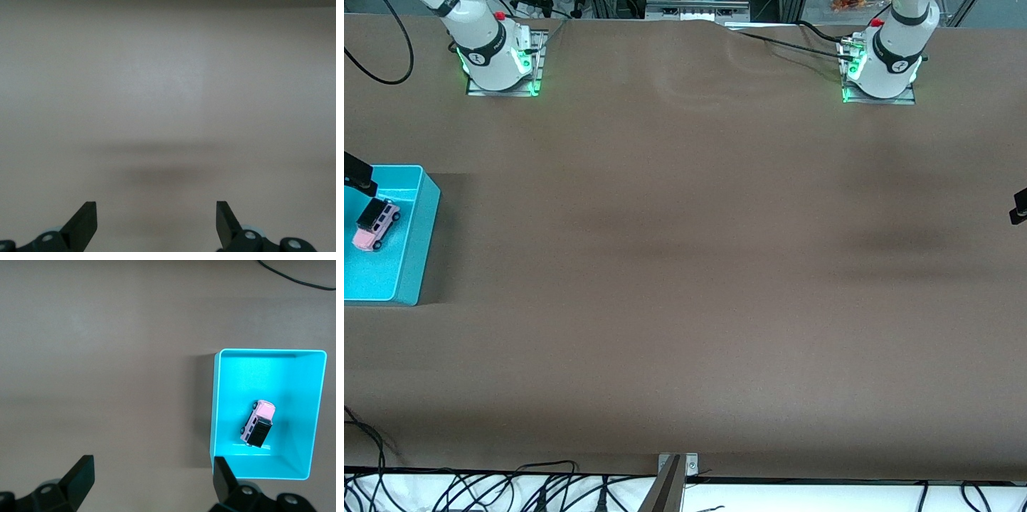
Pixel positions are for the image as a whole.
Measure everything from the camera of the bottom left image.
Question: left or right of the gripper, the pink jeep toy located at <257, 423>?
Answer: right

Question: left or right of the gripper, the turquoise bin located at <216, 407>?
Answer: right

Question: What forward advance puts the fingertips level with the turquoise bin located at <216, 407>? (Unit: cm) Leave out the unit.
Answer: 29.4

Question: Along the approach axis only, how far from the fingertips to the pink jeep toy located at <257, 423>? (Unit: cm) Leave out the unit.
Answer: 32.7

